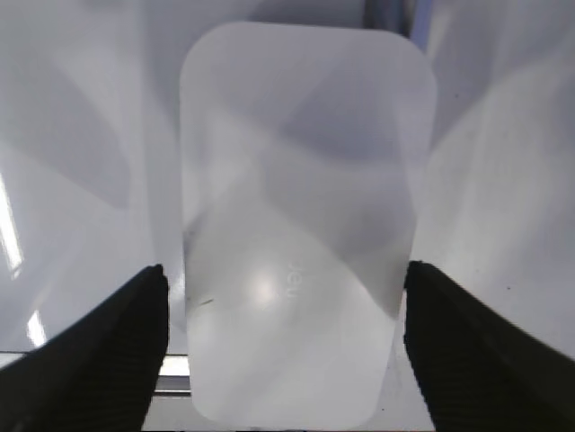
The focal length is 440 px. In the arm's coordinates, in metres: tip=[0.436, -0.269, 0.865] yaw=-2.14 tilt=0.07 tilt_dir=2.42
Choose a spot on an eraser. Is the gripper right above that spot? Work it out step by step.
Eraser: at (305, 163)
Going straight down, the gripper lands at: (285, 284)
Offset right in the picture ≈ 0.005 m
Offset up in the picture ≈ 0.034 m
Picture right, in the arm's axes = (cos(yaw), sin(yaw)) = (cos(-2.14), sin(-2.14)) = (-0.539, -0.842)
Picture up, in the arm's axes = (-sin(yaw), cos(yaw)) = (0.842, -0.539)
Move = offset right × picture right + offset up × picture up = 0.005 × (-0.539, -0.842) + 0.034 × (0.842, -0.539) = (0.026, -0.023) m
Goal = tip + move = (0.436, -0.269) + (0.026, -0.023) = (0.462, -0.292) m
Length of the move = √(0.026² + (-0.023)²) = 0.035 m
Lined up (within 0.02 m)? 0.035 ≥ 0.02, so no
